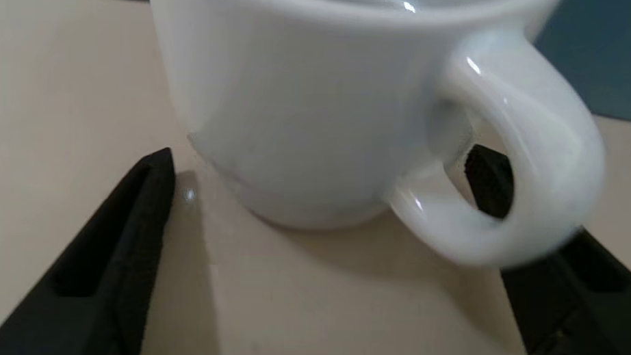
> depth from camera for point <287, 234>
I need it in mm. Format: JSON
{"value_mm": 106}
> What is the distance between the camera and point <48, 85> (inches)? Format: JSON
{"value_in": 5}
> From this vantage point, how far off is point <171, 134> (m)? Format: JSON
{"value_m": 0.12}
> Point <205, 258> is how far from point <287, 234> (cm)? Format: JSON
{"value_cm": 2}
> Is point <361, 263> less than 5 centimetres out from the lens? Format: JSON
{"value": false}
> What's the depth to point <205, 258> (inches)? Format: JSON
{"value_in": 4}
